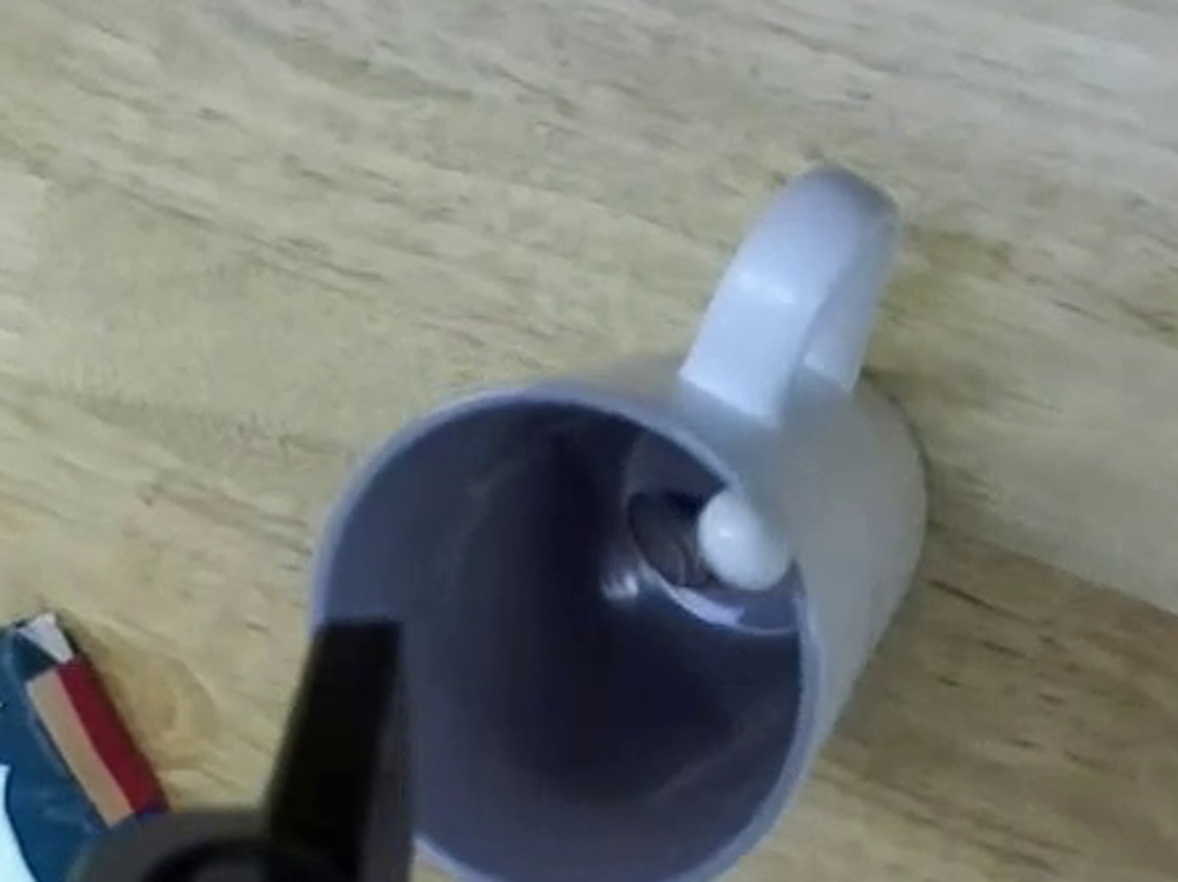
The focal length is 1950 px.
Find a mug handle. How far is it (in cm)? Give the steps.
Pixel: (788, 322)
Edges: (748, 416), (858, 177)
Span in pixels = √((858 - 748)² + (416 - 177)²) = 263 px
Real span ≈ 4.2 cm
Distance = focal length × real span / span in pixels = 1950 × 4.2 / 263 = 31.1 cm
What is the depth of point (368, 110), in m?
0.436
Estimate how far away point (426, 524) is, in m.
0.336
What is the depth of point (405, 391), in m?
0.445
